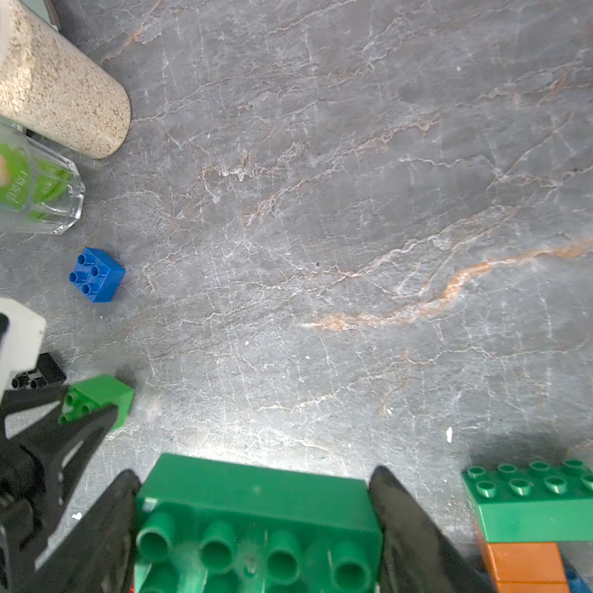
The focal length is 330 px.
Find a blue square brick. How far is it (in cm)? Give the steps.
Position in the image: (96, 276)
Edges: (75, 265), (117, 286)
Apparent size = √((117 - 75)² + (286 - 265)²) = 47 px
Actual size ≈ 3.9 cm
Depth = focal length · actual size / apparent size = 330 · 3.9 / 47 = 27.4 cm
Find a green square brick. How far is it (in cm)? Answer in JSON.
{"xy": [537, 503], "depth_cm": 17.1}
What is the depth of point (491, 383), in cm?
20.4
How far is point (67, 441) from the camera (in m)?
0.20
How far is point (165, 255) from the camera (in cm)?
27.3
